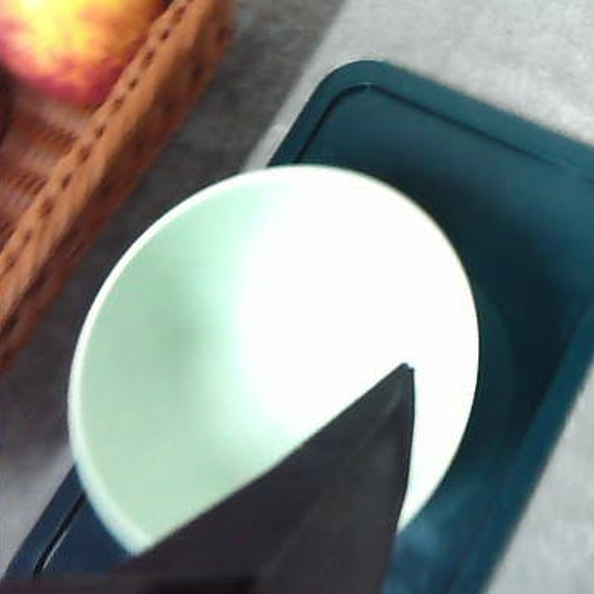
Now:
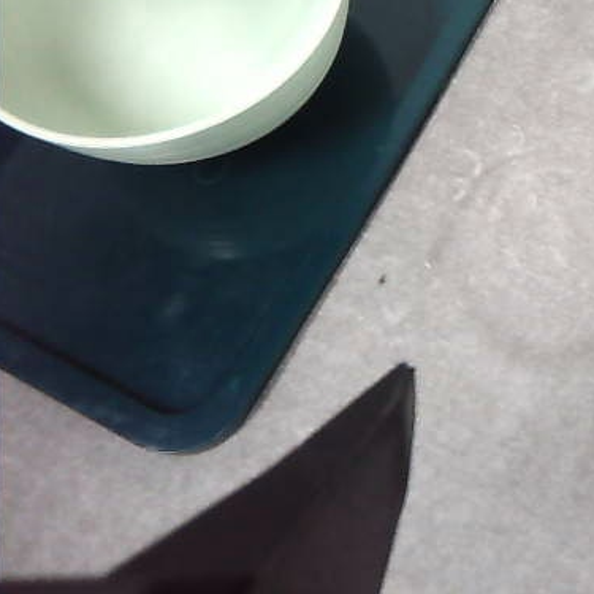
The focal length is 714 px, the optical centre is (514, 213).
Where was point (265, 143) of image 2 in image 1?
hidden
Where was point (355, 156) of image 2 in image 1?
[480, 497]
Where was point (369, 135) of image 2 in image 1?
[494, 472]
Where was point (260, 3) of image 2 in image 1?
[382, 321]
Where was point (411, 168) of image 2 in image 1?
[538, 511]
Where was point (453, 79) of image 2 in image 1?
[580, 400]
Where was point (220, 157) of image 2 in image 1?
hidden
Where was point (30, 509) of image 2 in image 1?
out of view
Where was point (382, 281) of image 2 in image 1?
out of view
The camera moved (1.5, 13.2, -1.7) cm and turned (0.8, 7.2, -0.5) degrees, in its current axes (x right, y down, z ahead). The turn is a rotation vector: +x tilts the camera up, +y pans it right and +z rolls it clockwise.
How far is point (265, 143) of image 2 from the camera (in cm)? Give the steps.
Match in image 1: hidden, so can't triangulate
Depth by eye ≈ 28.1 cm
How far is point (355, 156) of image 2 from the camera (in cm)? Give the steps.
Match in image 1: (480, 497)
Lens distortion: small
With the camera's turn undone = (480, 497) rotated by (-0.8, -7.2, 0.5) degrees = (386, 512)
Disparity in y = 512 - 156 = 356 px
Pixels from centre = 512 - 213 = 299 px
Depth = (focal length * move down - pixels from centre * move ahead) / disparity = (714 * 13.2 - 299 * (-1.7)) / 356 = (9424.8 - (-508.3)) / 356 = 9933.1 / 356 = 27.9 cm
